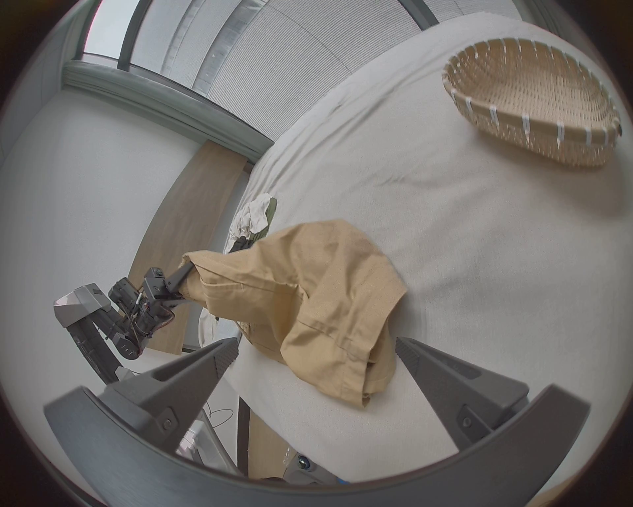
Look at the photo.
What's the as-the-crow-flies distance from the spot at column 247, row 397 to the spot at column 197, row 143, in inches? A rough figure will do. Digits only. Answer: 66
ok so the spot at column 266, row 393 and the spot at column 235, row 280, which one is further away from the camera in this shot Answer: spot at column 266, row 393
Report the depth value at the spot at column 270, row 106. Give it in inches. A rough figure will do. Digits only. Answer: 37
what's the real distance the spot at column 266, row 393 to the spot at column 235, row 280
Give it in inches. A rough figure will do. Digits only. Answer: 10
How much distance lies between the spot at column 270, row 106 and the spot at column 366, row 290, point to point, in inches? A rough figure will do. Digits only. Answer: 55
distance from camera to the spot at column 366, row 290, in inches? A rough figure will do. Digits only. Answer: 6
